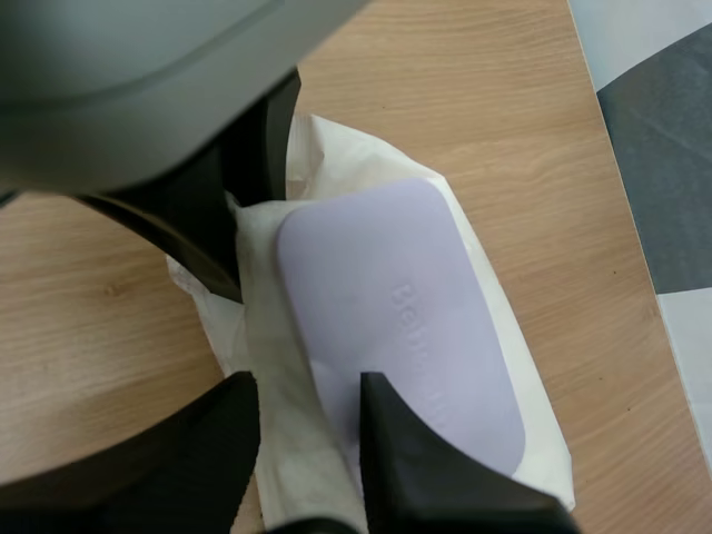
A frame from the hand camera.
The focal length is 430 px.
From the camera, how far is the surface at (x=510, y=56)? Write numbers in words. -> Twenty-eight centimetres
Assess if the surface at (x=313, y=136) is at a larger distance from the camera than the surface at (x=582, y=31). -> No
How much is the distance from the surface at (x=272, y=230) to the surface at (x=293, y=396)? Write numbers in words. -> Five centimetres
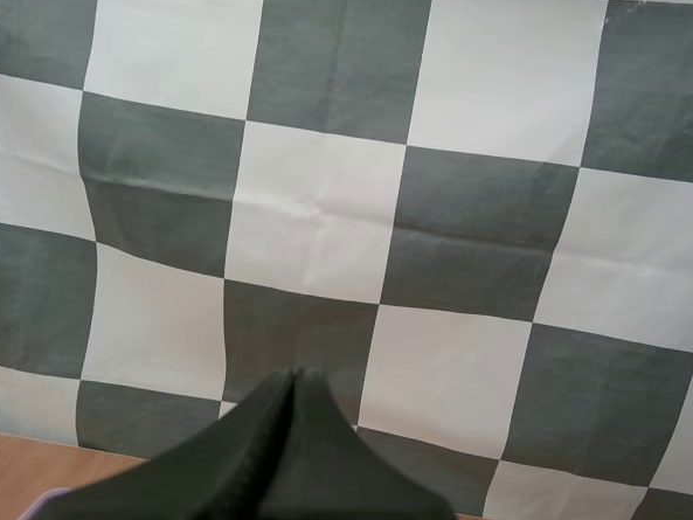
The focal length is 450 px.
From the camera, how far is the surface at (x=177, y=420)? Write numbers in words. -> Fifty centimetres
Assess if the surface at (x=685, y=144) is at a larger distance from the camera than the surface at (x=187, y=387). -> No
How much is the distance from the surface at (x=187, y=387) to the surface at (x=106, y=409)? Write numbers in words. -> Nine centimetres
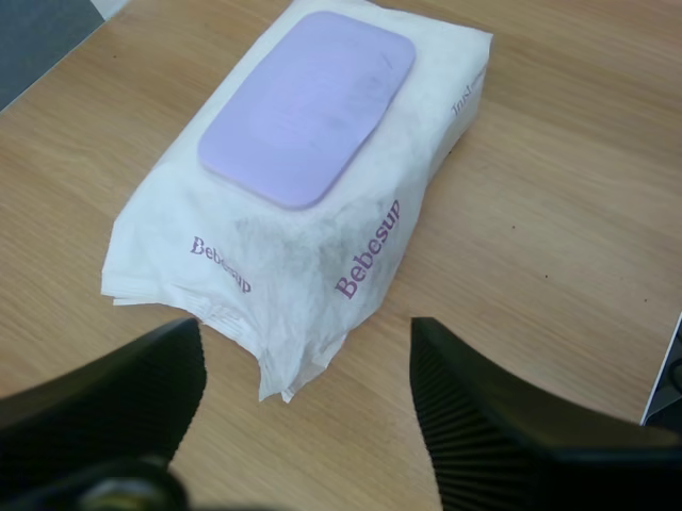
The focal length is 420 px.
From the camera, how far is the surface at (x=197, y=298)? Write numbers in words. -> Twenty-one centimetres
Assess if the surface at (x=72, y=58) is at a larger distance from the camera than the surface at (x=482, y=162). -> Yes
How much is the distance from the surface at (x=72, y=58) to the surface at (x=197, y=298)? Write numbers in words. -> Twenty-four centimetres
